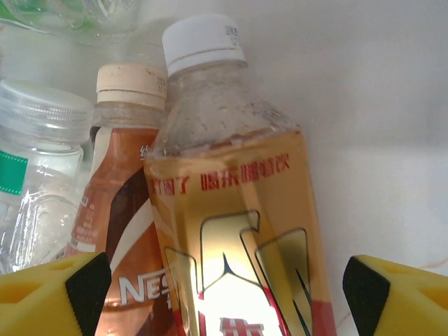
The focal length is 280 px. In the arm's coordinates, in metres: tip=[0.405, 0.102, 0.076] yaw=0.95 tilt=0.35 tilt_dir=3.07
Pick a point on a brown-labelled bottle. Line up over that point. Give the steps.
Brown-labelled bottle: at (119, 210)
Spot straight below the gripper: (226, 266)
Offset right in the image ≈ -0.049 m
Offset up in the image ≈ 0.012 m
Image right, in the arm's axes = (cos(yaw), sin(yaw)) = (cos(0.95), sin(0.95)) = (0.582, 0.813)
Image up, in the arm's axes = (-sin(yaw), cos(yaw)) = (-0.813, 0.582)
Move = offset right · image right + offset up · image up = -0.049 · (0.582, 0.813) + 0.012 · (-0.813, 0.582) = (-0.038, -0.033) m
Target = tip + move = (0.405, 0.102) + (-0.038, -0.033) = (0.367, 0.069) m
Distance to move = √((-0.038)² + (-0.033)²) = 0.050 m
Lined up before the move (within 0.02 m)? 0.050 ≥ 0.02, so no
